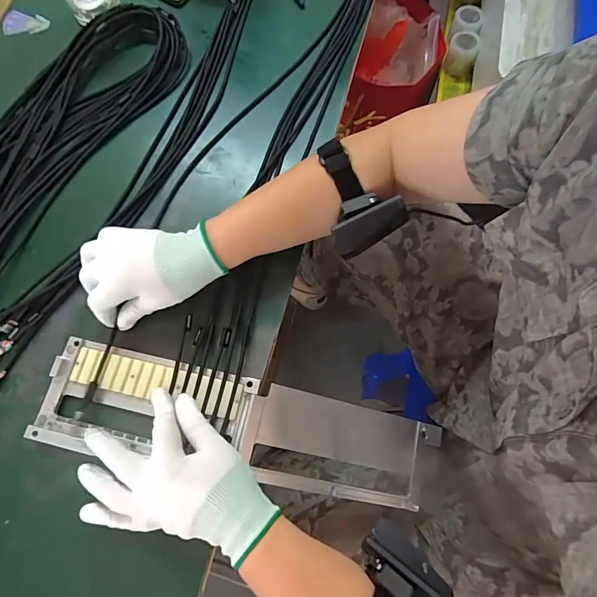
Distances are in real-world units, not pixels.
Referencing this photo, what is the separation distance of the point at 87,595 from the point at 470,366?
0.448 metres

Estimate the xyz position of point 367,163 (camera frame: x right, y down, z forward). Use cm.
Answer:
(6.3, -12.4, 34.7)

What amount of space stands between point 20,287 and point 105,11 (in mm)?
388

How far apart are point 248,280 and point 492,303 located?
0.950ft

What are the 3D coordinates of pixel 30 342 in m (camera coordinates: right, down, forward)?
(-0.279, 0.046, 0.393)

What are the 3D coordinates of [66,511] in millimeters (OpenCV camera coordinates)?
(-207, 190, 337)

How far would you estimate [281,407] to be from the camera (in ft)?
1.189

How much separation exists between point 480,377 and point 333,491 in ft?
0.677

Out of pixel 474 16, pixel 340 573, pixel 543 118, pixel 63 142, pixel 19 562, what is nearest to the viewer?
pixel 543 118

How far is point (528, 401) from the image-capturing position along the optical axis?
10.98 inches

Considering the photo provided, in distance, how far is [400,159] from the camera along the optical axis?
1.088ft

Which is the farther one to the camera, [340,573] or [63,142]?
[63,142]

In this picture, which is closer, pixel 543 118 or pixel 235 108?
pixel 543 118

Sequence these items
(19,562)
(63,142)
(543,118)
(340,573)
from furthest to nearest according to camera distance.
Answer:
(63,142) > (19,562) > (340,573) > (543,118)

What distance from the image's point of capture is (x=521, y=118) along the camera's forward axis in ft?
0.816

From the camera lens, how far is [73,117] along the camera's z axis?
46.8cm

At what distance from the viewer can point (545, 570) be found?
0.365 meters

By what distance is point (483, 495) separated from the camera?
385 mm

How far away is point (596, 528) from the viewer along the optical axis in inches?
8.46

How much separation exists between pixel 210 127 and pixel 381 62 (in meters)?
0.494

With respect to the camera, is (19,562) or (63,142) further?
(63,142)

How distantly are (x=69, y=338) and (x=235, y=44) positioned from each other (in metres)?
0.423

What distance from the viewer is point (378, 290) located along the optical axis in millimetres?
481
